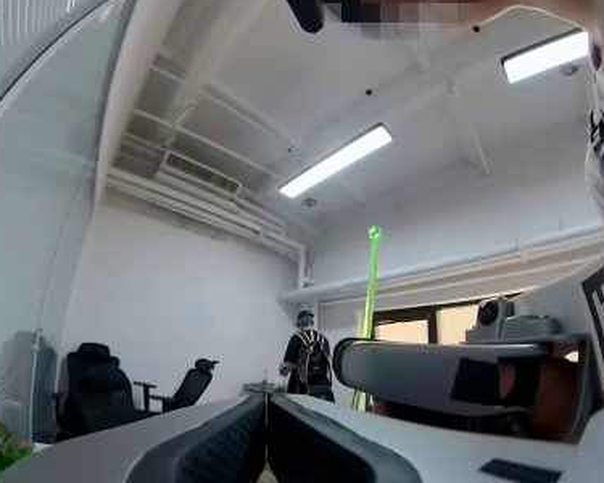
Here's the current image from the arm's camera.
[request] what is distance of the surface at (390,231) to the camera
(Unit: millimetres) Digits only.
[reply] 3106
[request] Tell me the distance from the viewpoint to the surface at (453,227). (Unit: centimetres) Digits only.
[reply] 259
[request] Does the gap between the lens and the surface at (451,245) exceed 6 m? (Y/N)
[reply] N
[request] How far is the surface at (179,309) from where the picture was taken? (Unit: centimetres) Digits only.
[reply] 246
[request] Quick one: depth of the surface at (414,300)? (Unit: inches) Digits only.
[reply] 113
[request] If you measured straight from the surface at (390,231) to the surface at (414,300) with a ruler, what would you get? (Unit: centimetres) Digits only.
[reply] 92
